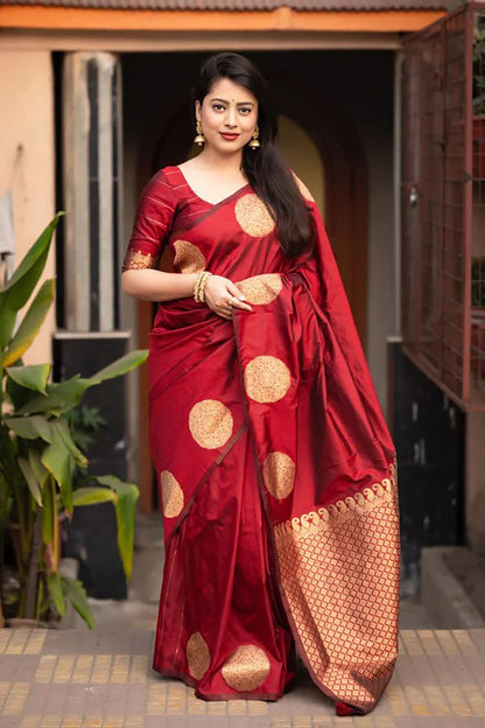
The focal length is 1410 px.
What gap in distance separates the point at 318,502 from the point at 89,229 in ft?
9.25

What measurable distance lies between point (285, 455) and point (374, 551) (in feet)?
1.22

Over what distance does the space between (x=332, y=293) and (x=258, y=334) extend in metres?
0.27

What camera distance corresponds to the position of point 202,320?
400cm

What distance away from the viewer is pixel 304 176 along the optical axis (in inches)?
307

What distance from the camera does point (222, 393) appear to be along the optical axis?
399 centimetres

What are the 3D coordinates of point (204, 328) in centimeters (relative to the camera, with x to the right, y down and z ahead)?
(-11, -10, 399)

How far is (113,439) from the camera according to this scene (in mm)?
6578

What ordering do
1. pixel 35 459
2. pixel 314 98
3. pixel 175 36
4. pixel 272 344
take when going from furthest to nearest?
1. pixel 314 98
2. pixel 175 36
3. pixel 35 459
4. pixel 272 344

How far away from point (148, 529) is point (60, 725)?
3592 millimetres

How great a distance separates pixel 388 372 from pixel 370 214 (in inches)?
52.0

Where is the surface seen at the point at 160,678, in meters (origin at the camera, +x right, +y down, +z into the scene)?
(-0.24, 0.93, 4.16)

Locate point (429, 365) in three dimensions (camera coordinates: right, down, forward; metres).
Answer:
(0.79, 0.01, 5.92)

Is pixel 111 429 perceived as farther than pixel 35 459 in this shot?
Yes

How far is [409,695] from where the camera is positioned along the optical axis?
4.07m

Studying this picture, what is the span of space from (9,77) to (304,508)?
3063mm

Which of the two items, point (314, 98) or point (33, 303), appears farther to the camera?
point (314, 98)

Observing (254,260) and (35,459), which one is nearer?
(254,260)

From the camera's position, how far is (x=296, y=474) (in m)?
4.01

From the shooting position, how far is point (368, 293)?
7.75m

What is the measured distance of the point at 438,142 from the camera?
18.6ft

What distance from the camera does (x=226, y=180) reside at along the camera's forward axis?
401 centimetres

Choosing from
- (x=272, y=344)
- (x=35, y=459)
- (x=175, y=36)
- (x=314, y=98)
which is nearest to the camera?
(x=272, y=344)
